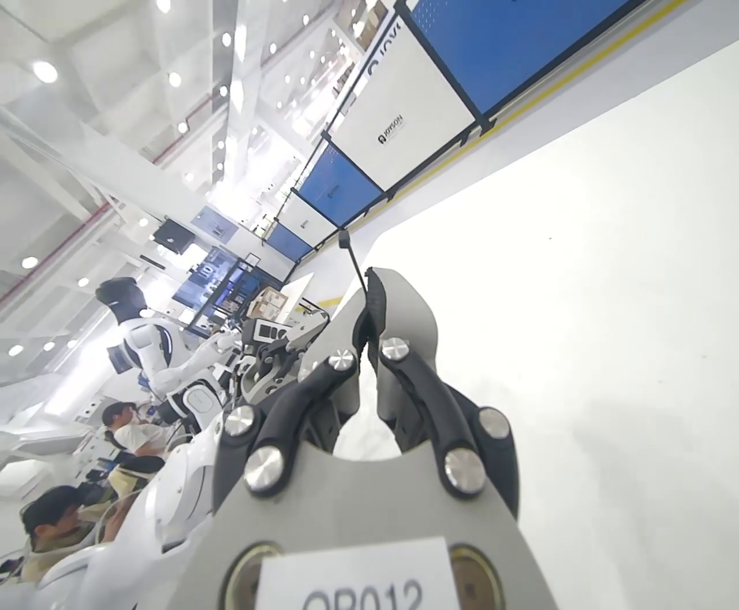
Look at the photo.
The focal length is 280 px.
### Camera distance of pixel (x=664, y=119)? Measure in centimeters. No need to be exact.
About 29 cm.

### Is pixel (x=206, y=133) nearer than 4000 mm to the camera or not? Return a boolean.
False

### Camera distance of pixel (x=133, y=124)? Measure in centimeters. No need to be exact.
Depth: 446 cm.

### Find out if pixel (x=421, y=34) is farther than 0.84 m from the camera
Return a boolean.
True

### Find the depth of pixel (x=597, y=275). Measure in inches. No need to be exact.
10 in.

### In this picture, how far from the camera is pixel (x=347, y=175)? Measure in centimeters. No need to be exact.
Pixel (x=347, y=175) sits about 322 cm away.

